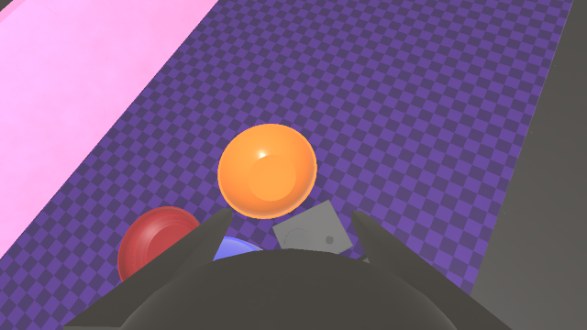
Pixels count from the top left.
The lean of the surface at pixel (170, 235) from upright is 90°.
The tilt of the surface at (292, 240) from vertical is 89°.
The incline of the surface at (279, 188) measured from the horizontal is 0°.
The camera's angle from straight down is 21°.
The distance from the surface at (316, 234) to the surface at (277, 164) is 13 cm.
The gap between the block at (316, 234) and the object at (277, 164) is 1 cm.
